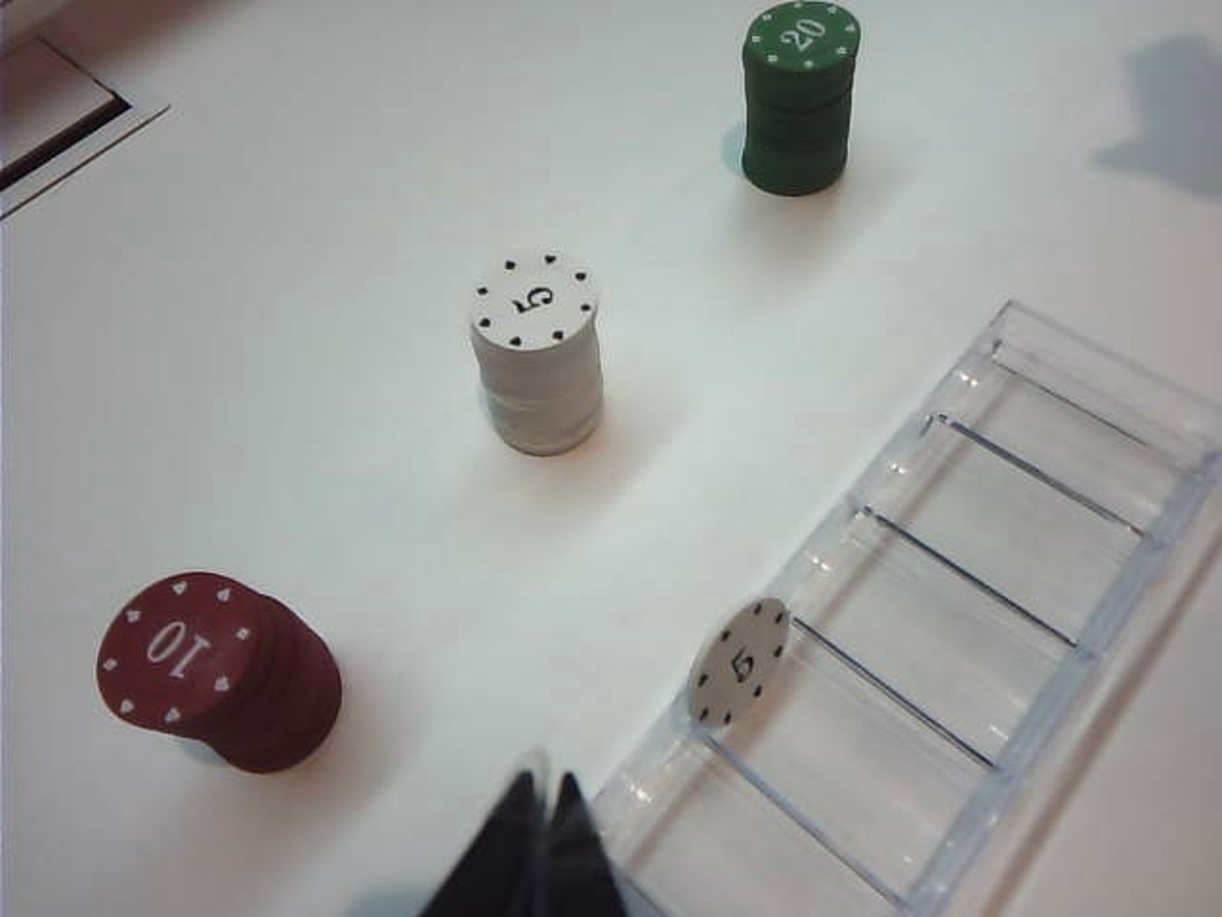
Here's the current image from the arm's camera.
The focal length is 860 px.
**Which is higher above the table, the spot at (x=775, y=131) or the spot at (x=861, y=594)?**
The spot at (x=775, y=131).

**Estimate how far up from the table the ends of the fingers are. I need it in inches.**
5.6 inches.

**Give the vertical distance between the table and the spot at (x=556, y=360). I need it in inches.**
1.7 inches.

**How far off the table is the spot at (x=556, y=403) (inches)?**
1.0 inches.

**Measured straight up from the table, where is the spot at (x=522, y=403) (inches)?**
1.0 inches.

